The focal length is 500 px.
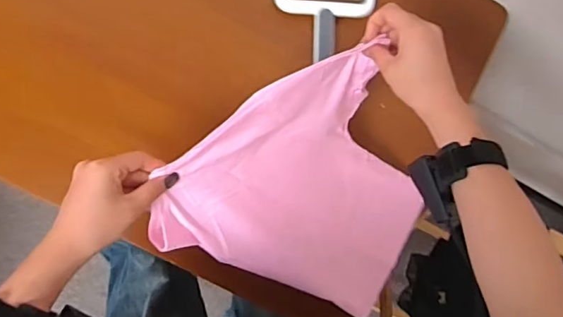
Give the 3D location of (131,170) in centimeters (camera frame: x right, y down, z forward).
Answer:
(-13.8, 1.1, 46.9)

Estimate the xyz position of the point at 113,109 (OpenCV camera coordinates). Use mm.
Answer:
(-233, -68, 708)

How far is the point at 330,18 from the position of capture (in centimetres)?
69.9

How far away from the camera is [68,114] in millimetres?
690

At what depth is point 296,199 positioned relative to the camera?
58.3 cm

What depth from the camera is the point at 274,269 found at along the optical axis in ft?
1.890

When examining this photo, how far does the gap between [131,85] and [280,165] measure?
27.9cm

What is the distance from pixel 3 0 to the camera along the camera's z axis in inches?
24.90

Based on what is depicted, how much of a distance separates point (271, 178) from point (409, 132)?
0.823 ft

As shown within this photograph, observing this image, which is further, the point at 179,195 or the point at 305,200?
the point at 305,200

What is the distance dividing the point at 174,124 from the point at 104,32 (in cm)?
15.4

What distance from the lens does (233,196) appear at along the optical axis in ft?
1.759

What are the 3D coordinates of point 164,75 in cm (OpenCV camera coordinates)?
(-16.5, -11.7, 72.0)

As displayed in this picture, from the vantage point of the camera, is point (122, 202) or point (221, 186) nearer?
point (122, 202)

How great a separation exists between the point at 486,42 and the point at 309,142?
0.361 metres

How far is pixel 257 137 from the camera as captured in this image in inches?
20.76

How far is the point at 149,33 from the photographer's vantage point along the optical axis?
2.321 feet

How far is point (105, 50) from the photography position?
69.4cm

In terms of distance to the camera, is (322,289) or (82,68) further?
(82,68)

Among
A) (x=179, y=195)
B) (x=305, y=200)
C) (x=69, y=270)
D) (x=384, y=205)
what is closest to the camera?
(x=69, y=270)

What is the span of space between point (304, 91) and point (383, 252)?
0.905 feet

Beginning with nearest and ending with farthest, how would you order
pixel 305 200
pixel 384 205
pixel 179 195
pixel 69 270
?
pixel 69 270 < pixel 179 195 < pixel 305 200 < pixel 384 205

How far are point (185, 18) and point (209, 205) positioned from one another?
0.316 metres
